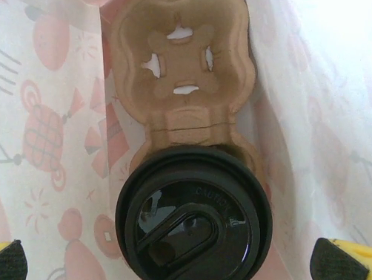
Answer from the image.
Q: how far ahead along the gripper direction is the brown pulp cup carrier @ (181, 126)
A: 5.6 in
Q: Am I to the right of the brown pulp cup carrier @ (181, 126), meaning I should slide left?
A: No
